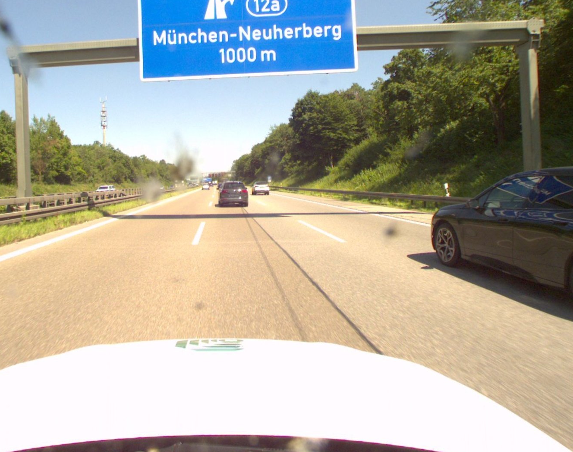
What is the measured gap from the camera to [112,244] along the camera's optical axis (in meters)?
9.93

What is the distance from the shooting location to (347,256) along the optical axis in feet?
29.4

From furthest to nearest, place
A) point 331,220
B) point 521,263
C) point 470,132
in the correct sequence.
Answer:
1. point 470,132
2. point 331,220
3. point 521,263

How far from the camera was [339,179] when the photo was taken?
54497 mm

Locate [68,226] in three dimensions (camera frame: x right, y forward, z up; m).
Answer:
(-7.92, 14.00, -0.07)

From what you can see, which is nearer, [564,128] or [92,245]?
[92,245]

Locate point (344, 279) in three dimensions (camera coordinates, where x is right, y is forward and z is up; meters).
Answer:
(0.81, 6.85, -0.79)

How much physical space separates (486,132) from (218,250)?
27190 mm

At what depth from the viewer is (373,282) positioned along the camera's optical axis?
675cm

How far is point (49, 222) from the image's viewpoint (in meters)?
13.0

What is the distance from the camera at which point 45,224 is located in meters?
12.4

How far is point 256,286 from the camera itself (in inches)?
247

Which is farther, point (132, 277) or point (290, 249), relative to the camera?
point (290, 249)

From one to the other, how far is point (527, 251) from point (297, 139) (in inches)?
2544

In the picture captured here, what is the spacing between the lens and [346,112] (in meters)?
64.4

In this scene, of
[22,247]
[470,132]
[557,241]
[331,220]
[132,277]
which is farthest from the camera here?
[470,132]

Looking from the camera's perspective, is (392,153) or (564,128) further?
(392,153)

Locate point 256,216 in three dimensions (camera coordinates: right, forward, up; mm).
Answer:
(-1511, 18783, 430)

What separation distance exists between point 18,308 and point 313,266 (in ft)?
15.6

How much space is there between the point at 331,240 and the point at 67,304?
727cm

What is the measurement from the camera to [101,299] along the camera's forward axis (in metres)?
5.44

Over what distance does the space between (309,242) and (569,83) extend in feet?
78.7

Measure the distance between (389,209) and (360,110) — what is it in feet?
168
